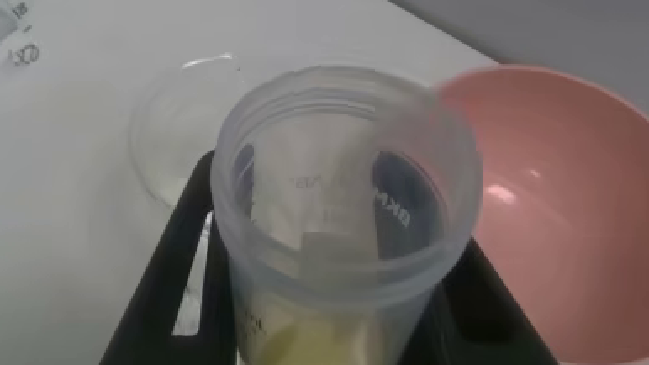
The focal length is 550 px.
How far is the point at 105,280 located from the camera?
275mm

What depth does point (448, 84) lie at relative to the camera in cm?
27.8

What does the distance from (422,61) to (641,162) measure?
0.487ft

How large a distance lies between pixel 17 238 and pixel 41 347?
0.202 ft

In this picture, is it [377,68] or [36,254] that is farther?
[377,68]

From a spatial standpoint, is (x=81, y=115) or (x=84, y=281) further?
(x=81, y=115)

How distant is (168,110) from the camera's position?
33.0cm

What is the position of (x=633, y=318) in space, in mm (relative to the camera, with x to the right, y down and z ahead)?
(141, 63, 265)

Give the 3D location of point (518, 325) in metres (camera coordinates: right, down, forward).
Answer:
(0.029, 0.021, 0.085)

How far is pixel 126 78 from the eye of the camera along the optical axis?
0.335m

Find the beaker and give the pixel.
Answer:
(179, 135)

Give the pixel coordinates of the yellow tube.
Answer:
(343, 246)

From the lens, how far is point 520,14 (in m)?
0.355

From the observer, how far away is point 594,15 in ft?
1.090

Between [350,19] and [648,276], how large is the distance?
237mm

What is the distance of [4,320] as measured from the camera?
25.6 centimetres

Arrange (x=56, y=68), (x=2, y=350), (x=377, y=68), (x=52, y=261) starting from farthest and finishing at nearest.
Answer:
(x=377, y=68) > (x=56, y=68) > (x=52, y=261) > (x=2, y=350)

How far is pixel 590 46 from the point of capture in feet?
1.137

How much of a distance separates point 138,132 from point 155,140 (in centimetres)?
1.2
